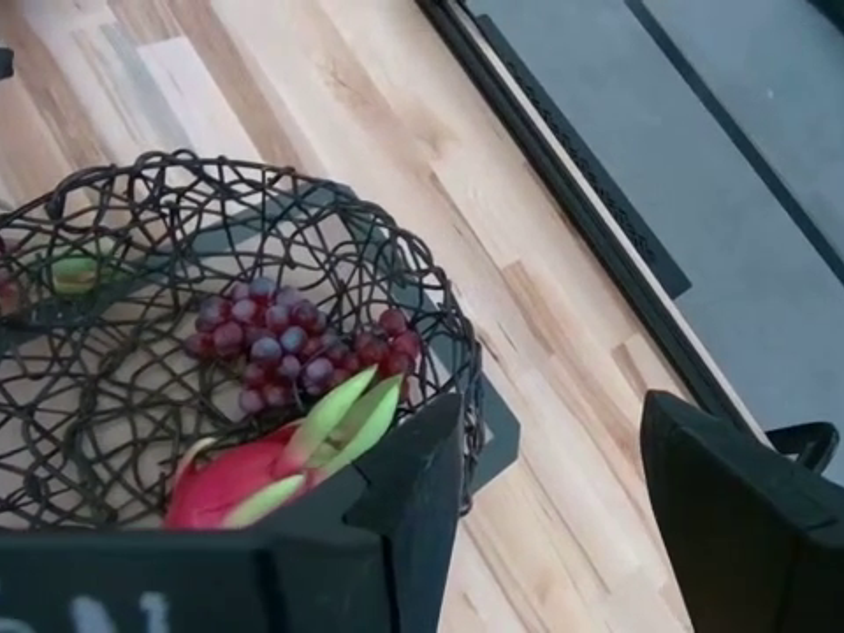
Operator: How much more forward travel do the fingers need to be level with the basket @ 76,398? A rough figure will do. Spell it out.
Robot: twenty-five centimetres
Operator: Does the basket @ 76,398 lie on the left-hand or right-hand side of the gripper?
Robot: left
